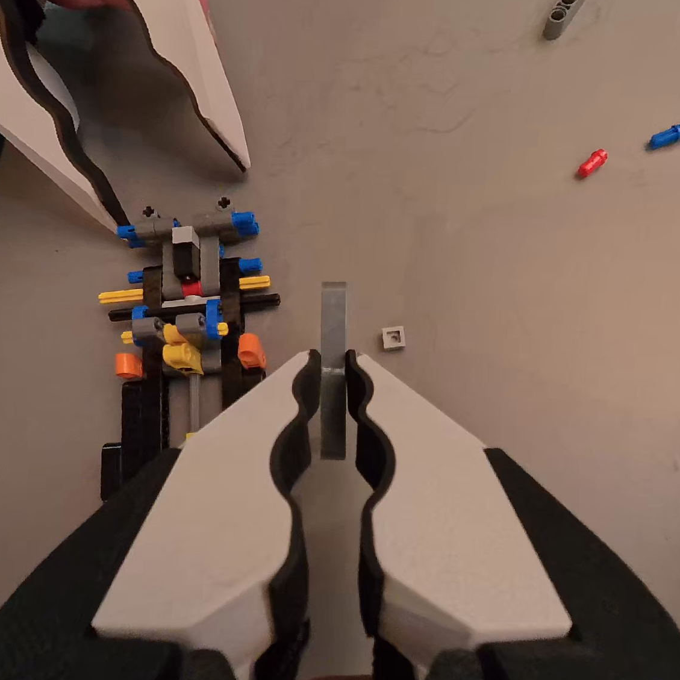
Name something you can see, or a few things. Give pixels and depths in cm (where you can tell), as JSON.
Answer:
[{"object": "grey lego beam", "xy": [332, 368]}, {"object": "blue pin", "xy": [673, 133], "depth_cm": 19.1}, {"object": "red pin", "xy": [592, 163], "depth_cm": 19.3}]

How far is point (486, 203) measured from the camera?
201mm

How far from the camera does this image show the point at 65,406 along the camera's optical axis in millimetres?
203

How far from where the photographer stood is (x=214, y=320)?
0.177 m

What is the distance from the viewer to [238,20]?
0.819 ft

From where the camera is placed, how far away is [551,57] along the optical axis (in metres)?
0.216

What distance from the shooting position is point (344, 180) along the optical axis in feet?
0.705

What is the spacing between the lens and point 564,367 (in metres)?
0.176

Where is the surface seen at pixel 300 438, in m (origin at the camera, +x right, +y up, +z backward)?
(-0.008, -0.022, -0.100)

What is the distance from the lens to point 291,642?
0.158 m
